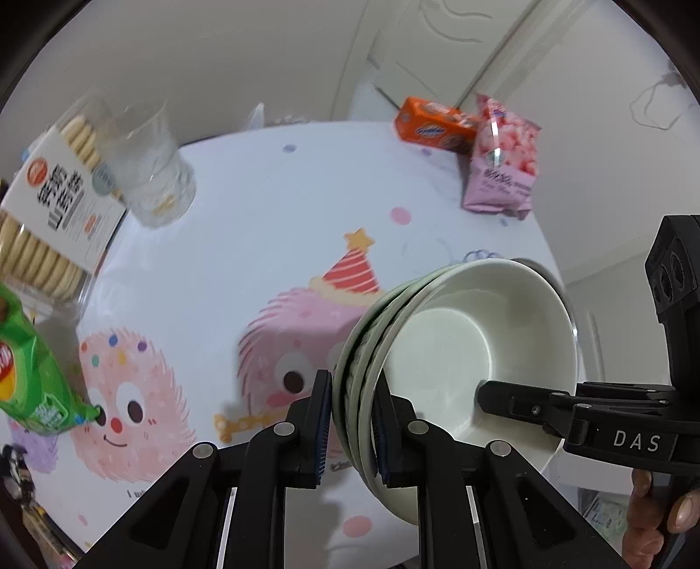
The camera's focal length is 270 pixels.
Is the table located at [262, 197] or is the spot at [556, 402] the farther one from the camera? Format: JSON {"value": "table located at [262, 197]"}
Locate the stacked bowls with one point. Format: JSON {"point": [473, 345]}
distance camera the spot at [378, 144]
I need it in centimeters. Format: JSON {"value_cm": 31.5}
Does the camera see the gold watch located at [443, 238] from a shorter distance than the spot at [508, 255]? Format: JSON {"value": null}
